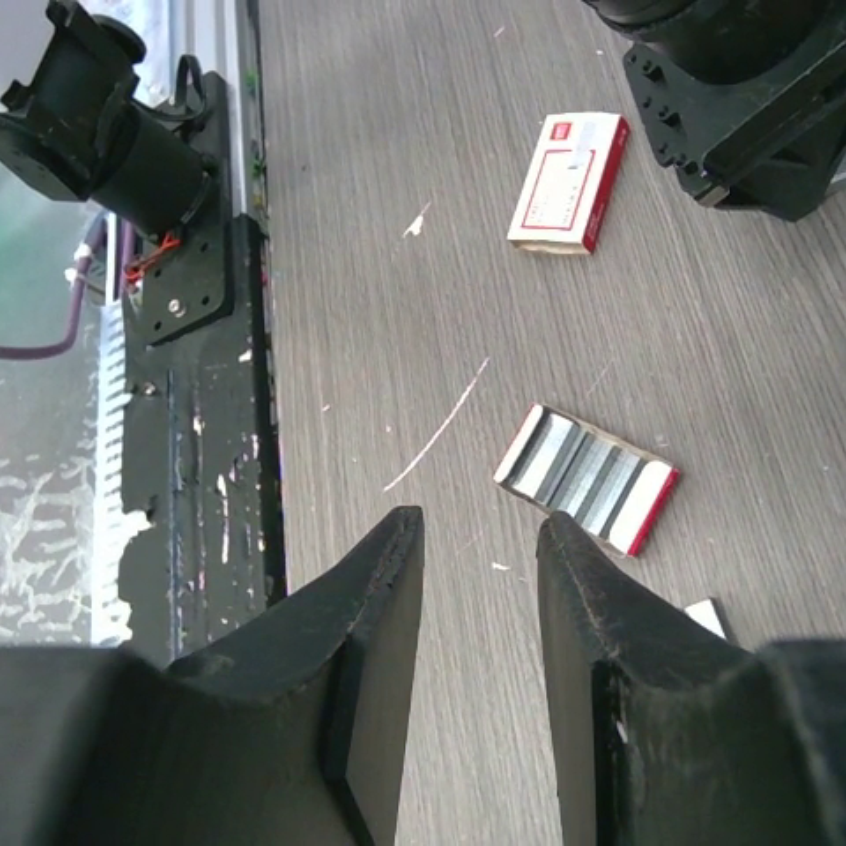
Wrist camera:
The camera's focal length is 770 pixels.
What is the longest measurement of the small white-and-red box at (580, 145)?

I'd guess 71 mm.

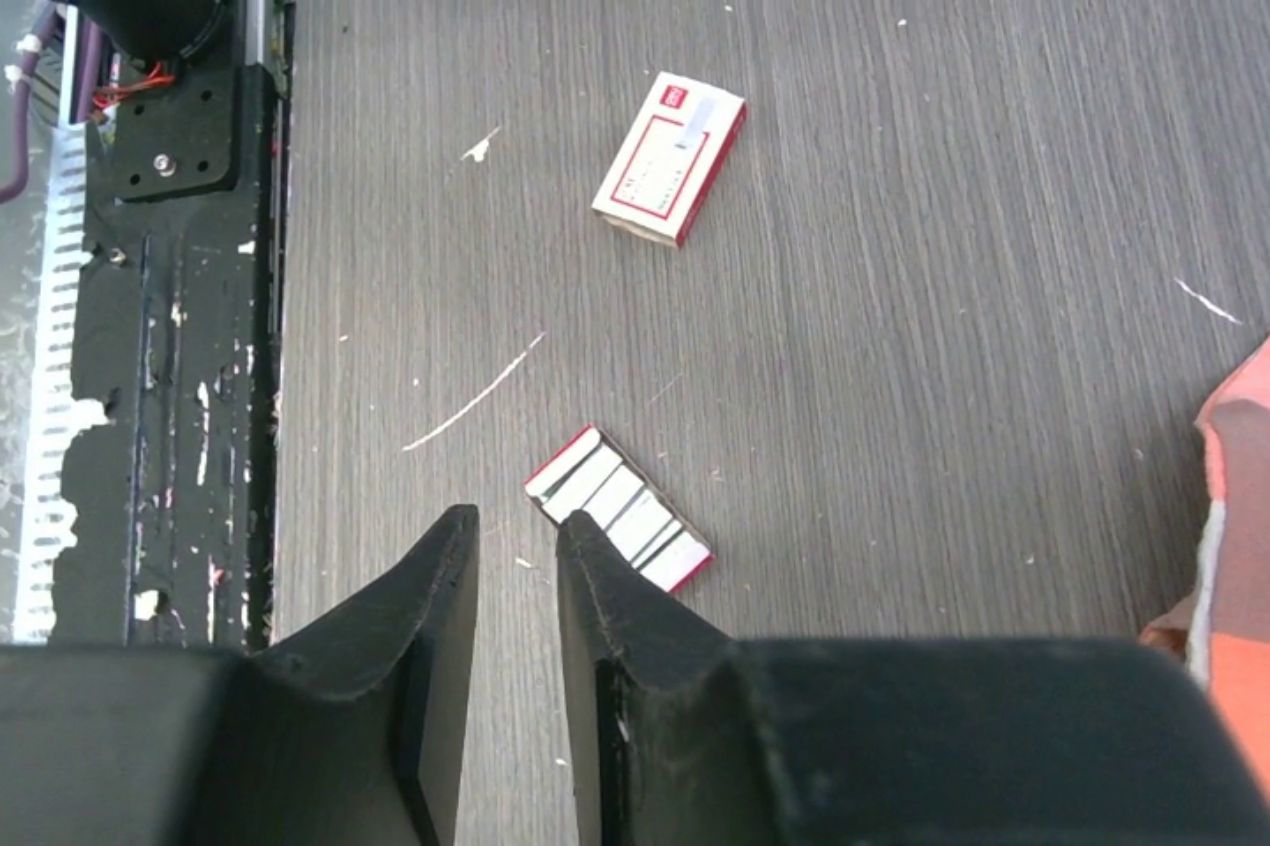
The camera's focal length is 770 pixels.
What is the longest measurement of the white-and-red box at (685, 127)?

I'd guess 70 mm.

